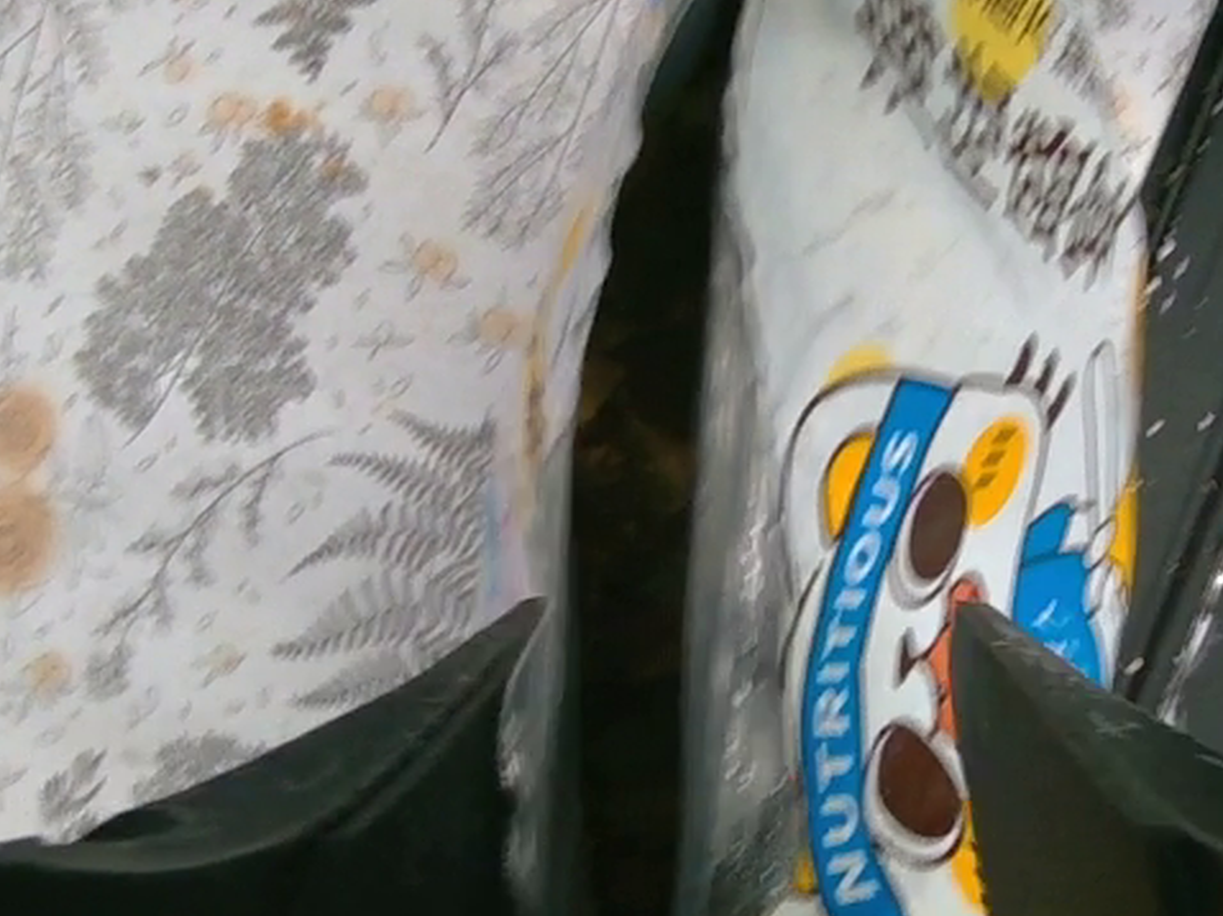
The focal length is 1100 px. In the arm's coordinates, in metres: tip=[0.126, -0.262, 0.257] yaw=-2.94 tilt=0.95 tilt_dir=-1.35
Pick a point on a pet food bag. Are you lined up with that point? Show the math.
Pet food bag: pixel (930, 249)
Spot straight below the gripper: (758, 620)
Error right in the image ~ 0.028 m
Error up in the image ~ 0.061 m
Image right, in the arm's axes = (cos(yaw), sin(yaw)) = (cos(-2.94), sin(-2.94)) = (-0.980, -0.200)
Image up, in the arm's axes = (-sin(yaw), cos(yaw)) = (0.200, -0.980)
Move = error right * image right + error up * image up = 0.028 * (-0.980, -0.200) + 0.061 * (0.200, -0.980) = (-0.015, -0.065) m
New position = tip + move = (0.126, -0.262) + (-0.015, -0.065) = (0.111, -0.327) m
Length of the move = sqrt((-0.015)**2 + (-0.065)**2) = 0.067 m
Lined up (within 0.02 m)? 0.067 >= 0.02, so no
